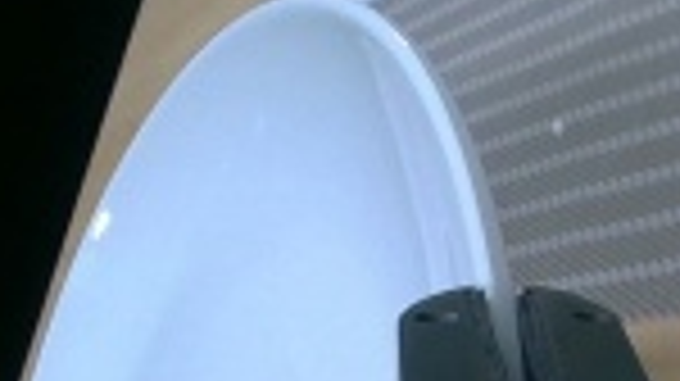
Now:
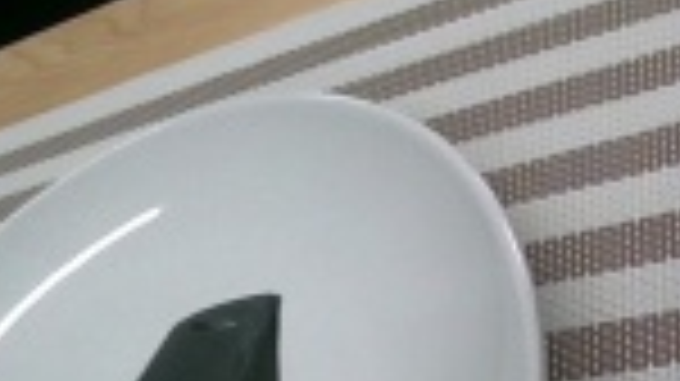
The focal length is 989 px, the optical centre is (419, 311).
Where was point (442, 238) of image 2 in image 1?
out of view
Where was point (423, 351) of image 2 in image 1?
out of view
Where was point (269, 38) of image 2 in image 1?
out of view
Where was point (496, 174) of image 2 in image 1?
out of view
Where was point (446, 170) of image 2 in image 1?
out of view
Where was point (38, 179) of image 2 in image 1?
out of view
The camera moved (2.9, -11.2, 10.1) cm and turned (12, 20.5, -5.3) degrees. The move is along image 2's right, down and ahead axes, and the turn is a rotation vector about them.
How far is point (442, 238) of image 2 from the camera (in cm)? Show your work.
Same point in image 1: out of view, so can't triangulate
Depth by eye ≈ 19.5 cm
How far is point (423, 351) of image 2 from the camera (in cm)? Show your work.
Same point in image 1: out of view, so can't triangulate
Depth by eye ≈ 19.2 cm
